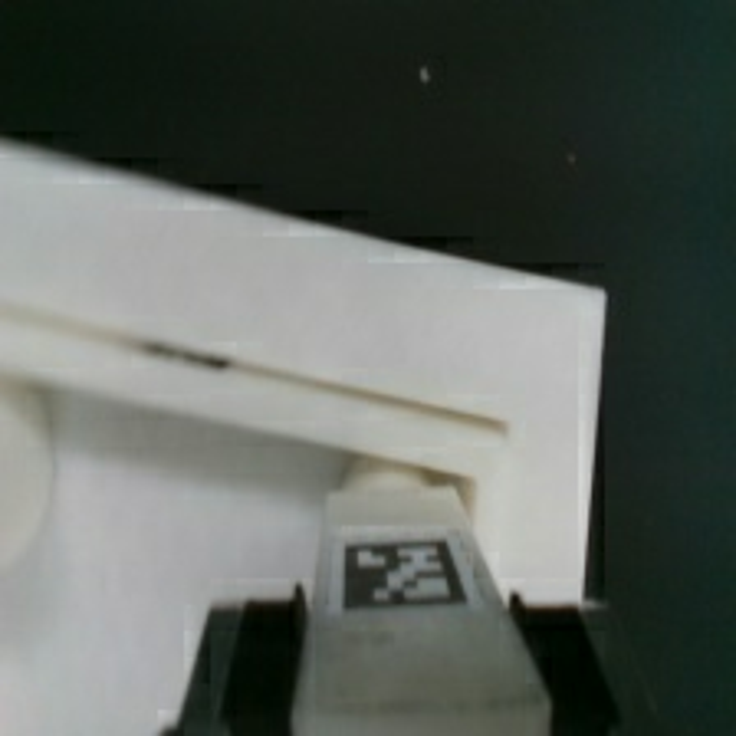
Estimate depth: pixel (208, 152).
14.9 centimetres

What depth would a depth sensor at the camera report for pixel (517, 336)?
12.2 centimetres

If I'm looking through this camera, how far away is pixel (280, 198)?
14.9 centimetres

